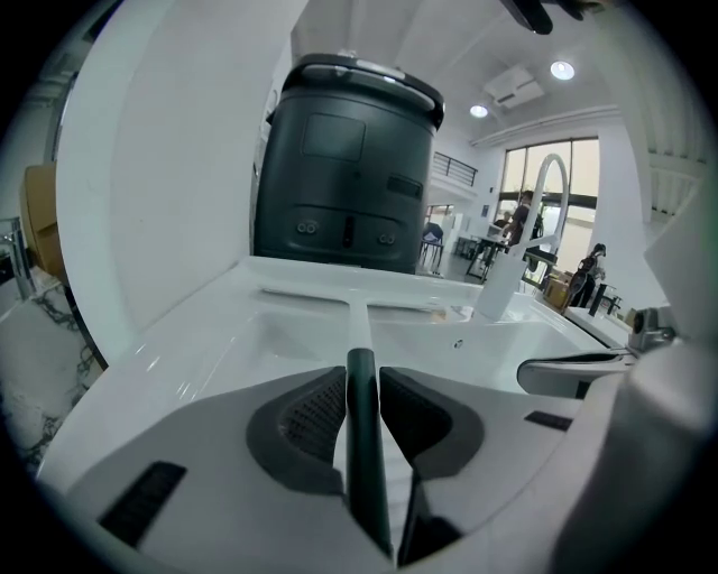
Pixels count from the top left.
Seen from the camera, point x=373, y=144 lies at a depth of 37.4 cm.
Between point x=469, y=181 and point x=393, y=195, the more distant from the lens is point x=469, y=181.
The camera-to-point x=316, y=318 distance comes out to 19.1 cm.
